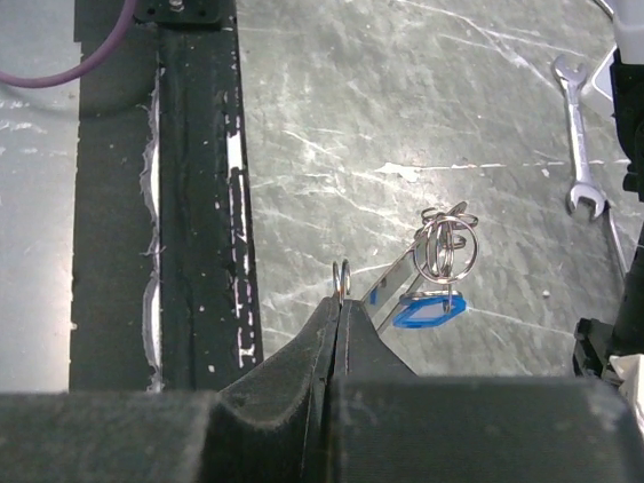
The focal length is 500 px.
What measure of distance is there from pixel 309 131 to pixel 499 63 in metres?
0.20

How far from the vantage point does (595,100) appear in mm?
446

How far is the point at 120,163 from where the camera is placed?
1.236 feet

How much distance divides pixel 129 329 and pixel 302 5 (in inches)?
12.53

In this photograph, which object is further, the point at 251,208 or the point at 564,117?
the point at 564,117

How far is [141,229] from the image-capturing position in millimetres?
361

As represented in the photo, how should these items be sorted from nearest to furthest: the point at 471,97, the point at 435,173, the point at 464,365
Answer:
the point at 464,365 < the point at 435,173 < the point at 471,97

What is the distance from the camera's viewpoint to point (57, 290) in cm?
34.0

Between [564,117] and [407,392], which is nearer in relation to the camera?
[407,392]

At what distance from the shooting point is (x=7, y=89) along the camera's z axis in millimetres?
389

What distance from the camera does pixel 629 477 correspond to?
0.093 ft

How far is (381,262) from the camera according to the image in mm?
376

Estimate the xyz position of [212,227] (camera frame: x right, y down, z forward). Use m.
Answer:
(-0.079, -0.010, 0.371)

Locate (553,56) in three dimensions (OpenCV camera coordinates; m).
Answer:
(0.228, -0.183, 0.473)

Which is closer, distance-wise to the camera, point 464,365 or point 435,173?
point 464,365

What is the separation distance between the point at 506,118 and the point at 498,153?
1.59 inches

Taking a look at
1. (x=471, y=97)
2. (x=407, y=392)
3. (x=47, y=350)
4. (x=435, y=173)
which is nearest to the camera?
(x=407, y=392)

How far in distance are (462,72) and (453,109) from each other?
44 mm

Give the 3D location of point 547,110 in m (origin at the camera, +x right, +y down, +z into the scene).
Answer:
(0.211, -0.122, 0.447)

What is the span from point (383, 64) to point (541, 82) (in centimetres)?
15.5

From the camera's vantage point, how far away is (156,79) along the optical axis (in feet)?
1.33

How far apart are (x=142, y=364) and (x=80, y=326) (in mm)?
47

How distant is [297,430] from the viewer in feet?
0.16
